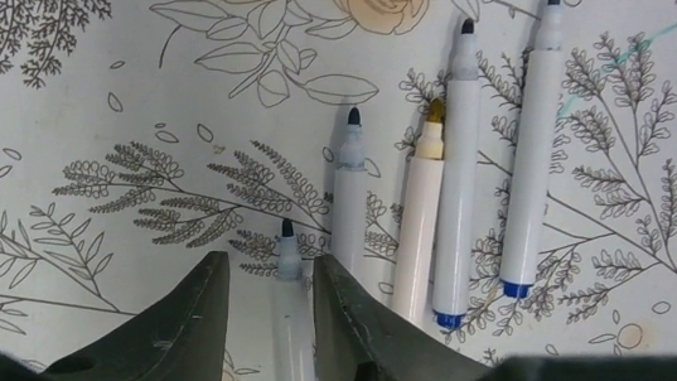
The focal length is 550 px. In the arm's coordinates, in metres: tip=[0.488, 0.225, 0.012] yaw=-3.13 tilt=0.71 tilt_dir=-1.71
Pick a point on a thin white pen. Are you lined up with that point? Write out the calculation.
Thin white pen: at (293, 317)
Going straight down, the gripper lands at: (267, 259)
Offset right in the image ≈ 0.008 m
Offset up in the image ≈ -0.018 m
Image right, in the arm's axes = (cos(yaw), sin(yaw)) = (cos(-3.13), sin(-3.13)) = (-1.000, -0.012)
Image up, in the arm's axes = (-sin(yaw), cos(yaw)) = (0.012, -1.000)
Move = offset right × image right + offset up × image up = 0.008 × (-1.000, -0.012) + (-0.018) × (0.012, -1.000) = (-0.008, 0.018) m
Goal = tip + move = (0.488, 0.225) + (-0.008, 0.018) = (0.480, 0.243) m
Distance to move = √((-0.008)² + 0.018²) = 0.01970 m
Lined up (within 0.02 m)? 0.01970 < 0.02, so yes
